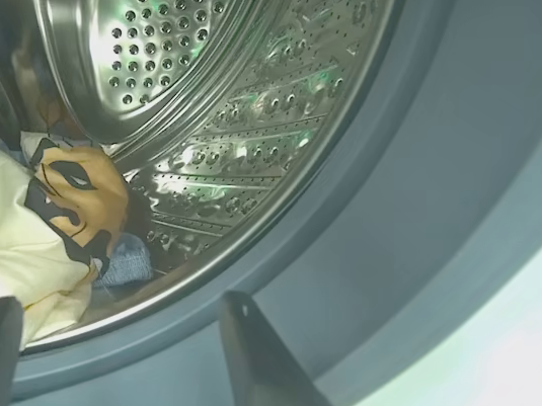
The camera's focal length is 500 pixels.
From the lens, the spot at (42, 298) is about 22.0 centimetres away.
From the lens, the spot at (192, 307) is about 19.3 centimetres away.
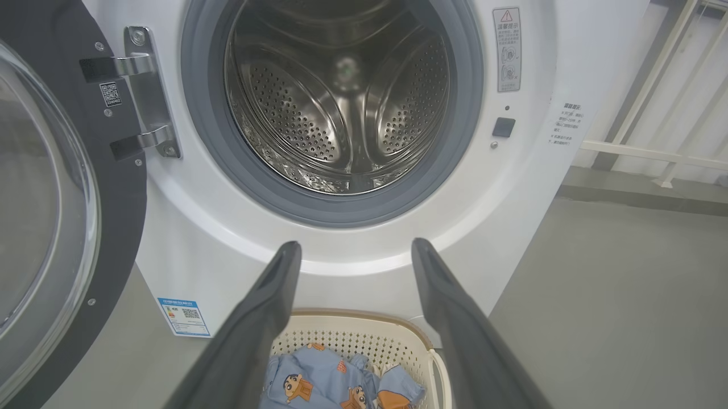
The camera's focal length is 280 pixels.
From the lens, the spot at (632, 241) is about 90.5 centimetres away.
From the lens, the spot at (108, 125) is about 23.3 centimetres away.
